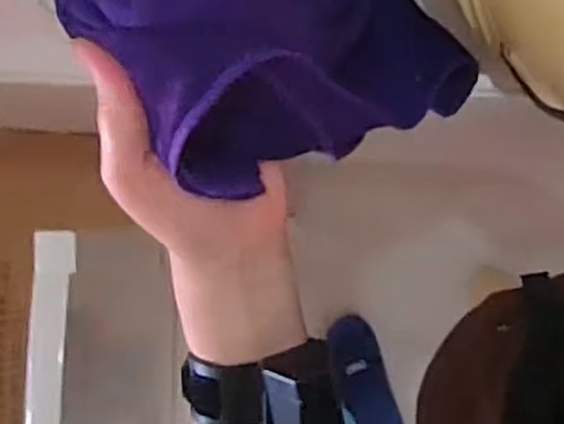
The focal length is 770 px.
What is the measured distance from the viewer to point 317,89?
360 millimetres

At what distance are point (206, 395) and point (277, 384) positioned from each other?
5.1 cm

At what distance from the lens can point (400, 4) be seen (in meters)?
0.457

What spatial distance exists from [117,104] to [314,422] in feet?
0.565

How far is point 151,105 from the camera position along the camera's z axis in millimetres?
322

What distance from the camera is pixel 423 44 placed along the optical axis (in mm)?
458

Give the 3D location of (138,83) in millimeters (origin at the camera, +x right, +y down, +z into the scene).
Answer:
(-56, -50, 320)

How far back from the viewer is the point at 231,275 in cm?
36.3

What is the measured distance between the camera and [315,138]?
1.253 ft

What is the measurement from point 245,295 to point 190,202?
56 mm

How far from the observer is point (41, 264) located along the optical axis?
533mm

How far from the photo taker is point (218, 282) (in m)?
0.363

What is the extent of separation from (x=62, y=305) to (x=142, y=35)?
0.899ft

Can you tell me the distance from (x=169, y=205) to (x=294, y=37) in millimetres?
89

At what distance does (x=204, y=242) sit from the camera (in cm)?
35.2

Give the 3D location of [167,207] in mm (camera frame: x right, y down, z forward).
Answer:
(-49, -1, 342)

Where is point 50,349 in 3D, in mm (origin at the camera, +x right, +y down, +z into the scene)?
(-150, 91, 518)

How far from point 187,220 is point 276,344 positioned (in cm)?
8.5
